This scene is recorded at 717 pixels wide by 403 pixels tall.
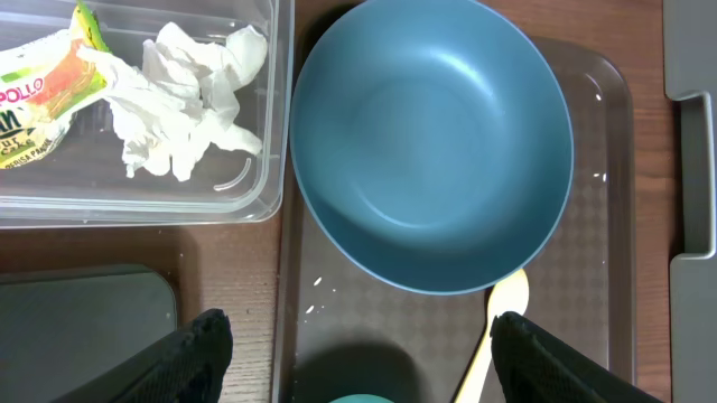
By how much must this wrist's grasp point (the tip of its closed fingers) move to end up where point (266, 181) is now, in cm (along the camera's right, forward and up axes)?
(-4.0, 6.1, 4.2)

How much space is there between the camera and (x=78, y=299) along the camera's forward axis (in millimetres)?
222

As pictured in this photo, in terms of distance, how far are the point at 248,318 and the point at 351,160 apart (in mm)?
132

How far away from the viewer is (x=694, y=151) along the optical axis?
334mm

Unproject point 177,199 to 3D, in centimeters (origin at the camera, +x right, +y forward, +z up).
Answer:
(-12.1, 23.8, 0.2)

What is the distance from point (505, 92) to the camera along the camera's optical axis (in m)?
0.281

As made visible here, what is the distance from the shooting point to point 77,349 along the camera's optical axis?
0.722 feet

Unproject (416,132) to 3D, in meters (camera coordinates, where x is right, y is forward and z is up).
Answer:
(0.042, 0.283, 0.054)

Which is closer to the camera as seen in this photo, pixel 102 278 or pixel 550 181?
pixel 102 278

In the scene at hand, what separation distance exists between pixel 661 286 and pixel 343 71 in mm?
351

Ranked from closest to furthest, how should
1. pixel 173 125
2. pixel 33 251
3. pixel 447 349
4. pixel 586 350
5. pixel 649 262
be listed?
pixel 173 125
pixel 33 251
pixel 447 349
pixel 586 350
pixel 649 262

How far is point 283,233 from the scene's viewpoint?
0.255m

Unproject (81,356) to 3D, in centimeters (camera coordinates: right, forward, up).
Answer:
(-17.2, 22.0, -9.5)

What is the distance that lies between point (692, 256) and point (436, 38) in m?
0.302

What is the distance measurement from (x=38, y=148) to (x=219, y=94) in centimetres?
10.9

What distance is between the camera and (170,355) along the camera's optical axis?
67 millimetres

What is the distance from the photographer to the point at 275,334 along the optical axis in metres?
0.249

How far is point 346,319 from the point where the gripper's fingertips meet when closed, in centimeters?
17.4

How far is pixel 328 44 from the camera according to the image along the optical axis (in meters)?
0.231

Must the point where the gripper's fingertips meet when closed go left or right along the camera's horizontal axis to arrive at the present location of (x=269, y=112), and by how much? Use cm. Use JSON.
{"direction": "left", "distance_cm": 4.0}

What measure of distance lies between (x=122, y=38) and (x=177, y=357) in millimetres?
246

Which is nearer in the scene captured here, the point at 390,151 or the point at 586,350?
the point at 390,151

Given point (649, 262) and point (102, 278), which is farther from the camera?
point (649, 262)

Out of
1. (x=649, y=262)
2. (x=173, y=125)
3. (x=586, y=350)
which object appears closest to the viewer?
(x=173, y=125)

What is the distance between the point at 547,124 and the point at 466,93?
0.065 m

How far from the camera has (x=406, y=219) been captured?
0.908 ft

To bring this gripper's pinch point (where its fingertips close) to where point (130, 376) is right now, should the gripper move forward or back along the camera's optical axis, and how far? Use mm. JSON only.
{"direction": "back", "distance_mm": 36}
